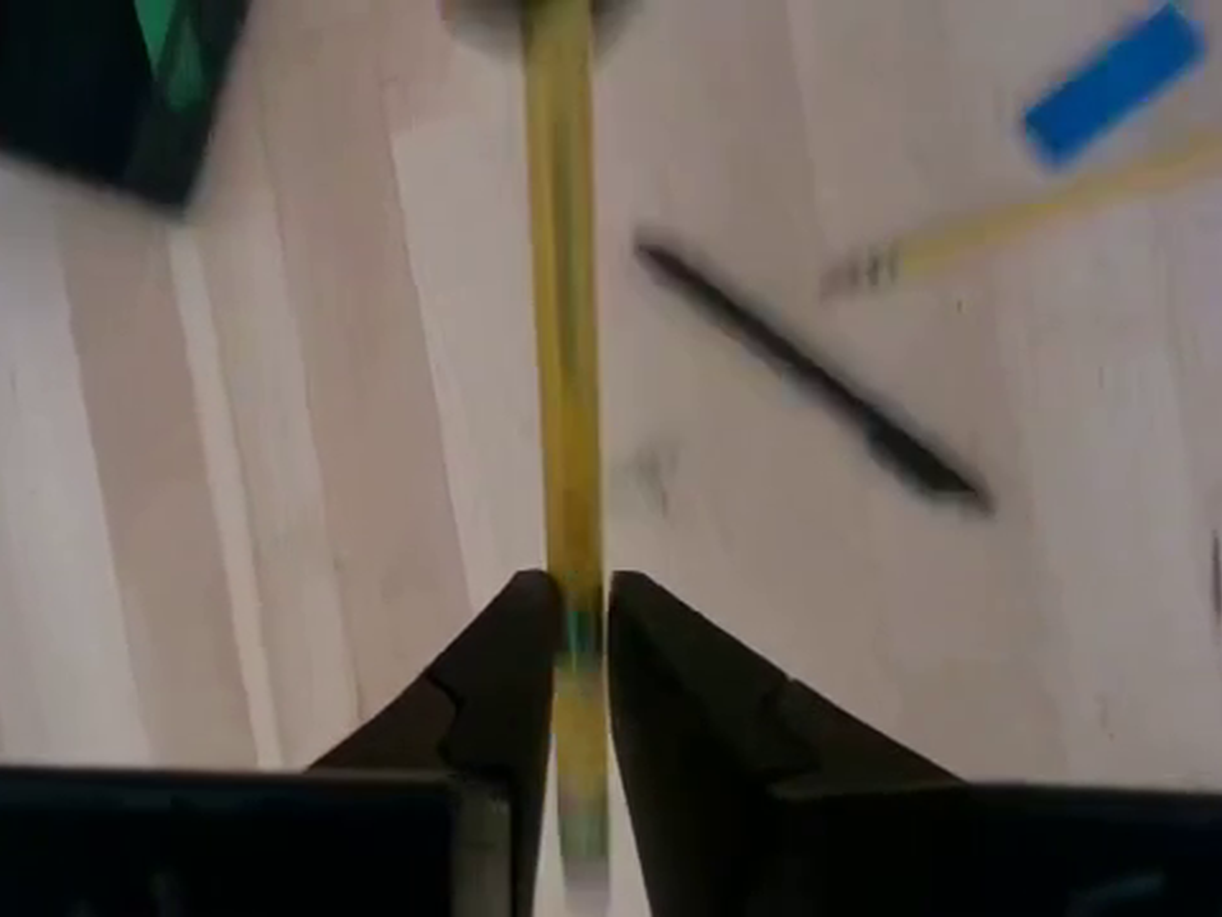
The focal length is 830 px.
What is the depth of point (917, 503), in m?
0.270
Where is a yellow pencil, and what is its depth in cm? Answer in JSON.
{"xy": [917, 255], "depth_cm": 26.7}
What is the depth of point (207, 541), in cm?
31.8
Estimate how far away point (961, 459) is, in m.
0.267
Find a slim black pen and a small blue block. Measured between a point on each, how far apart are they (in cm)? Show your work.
Slim black pen: pixel (899, 449), depth ≈ 26.8 cm
Small blue block: pixel (1154, 52), depth ≈ 24.7 cm
Difference across the image ≈ 13.7 cm
Depth difference = 26.8 - 24.7 = 2.1 cm
Total distance = √(difference across the image² + depth difference²) = √(13.7² + 2.1²) = 13.9 cm
